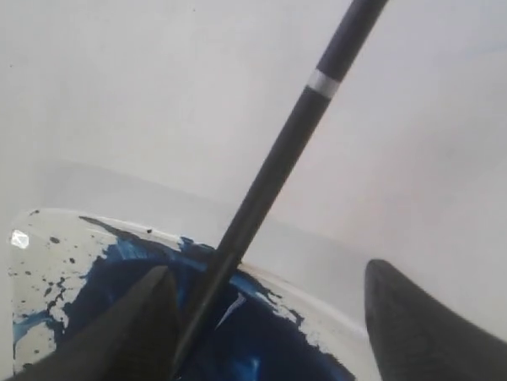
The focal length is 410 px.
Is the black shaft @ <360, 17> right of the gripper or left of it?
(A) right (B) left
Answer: A
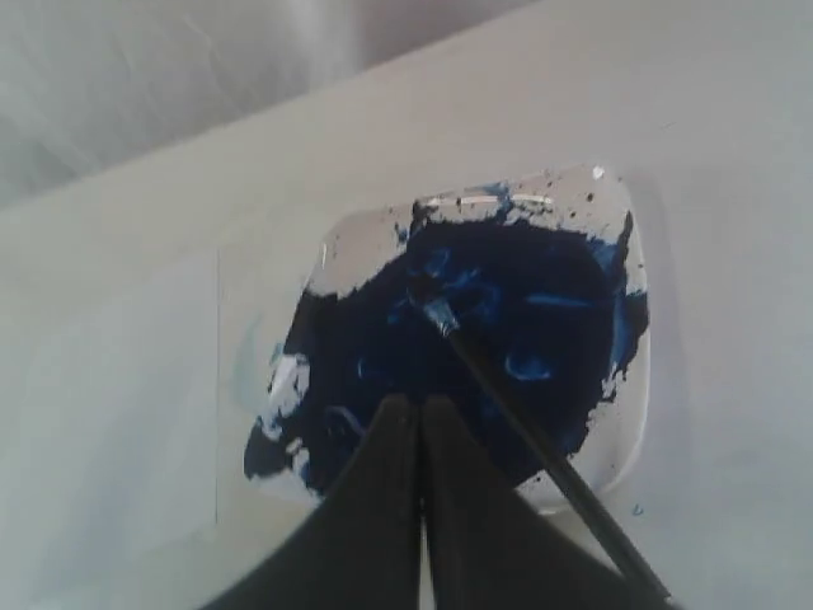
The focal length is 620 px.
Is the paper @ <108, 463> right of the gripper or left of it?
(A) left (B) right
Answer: A
